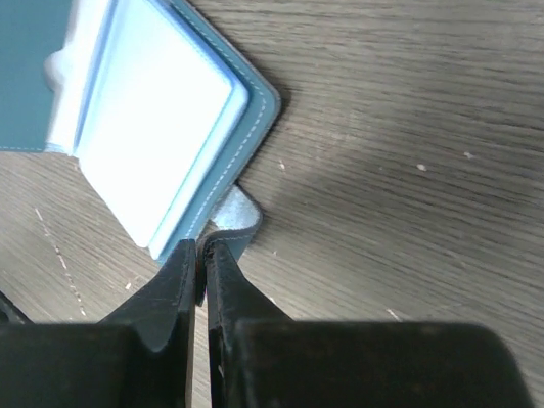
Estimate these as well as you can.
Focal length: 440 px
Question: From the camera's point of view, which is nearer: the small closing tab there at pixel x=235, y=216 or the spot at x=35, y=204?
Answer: small closing tab there at pixel x=235, y=216

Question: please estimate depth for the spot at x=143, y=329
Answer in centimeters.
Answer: 7

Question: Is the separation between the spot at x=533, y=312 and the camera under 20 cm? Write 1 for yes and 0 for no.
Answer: 1

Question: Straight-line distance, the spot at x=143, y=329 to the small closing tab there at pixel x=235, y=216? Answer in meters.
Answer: 0.10

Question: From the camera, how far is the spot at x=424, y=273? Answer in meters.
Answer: 0.13

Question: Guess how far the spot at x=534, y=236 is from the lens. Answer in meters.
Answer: 0.12

